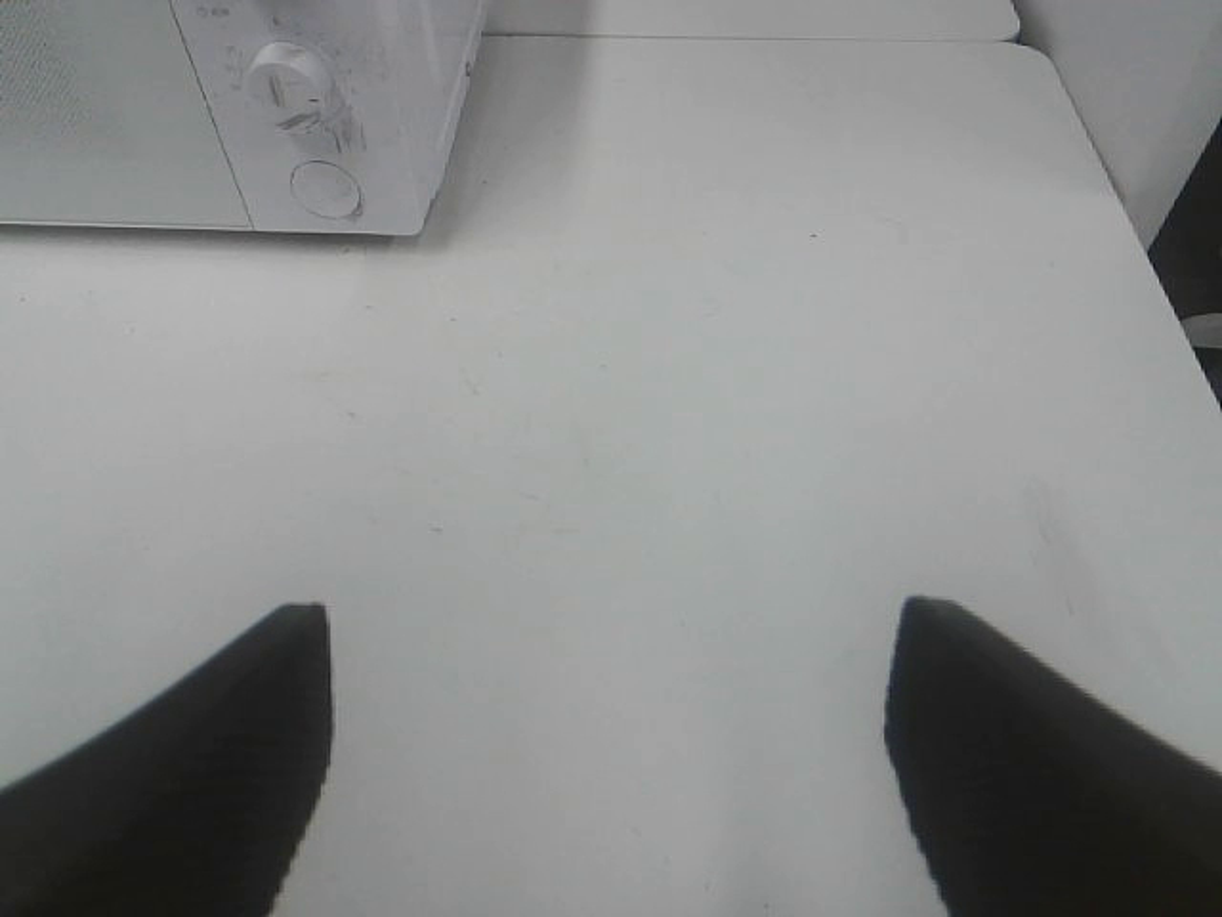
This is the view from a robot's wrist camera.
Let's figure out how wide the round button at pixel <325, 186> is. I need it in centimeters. 4 cm
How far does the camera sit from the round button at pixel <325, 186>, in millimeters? 499 mm
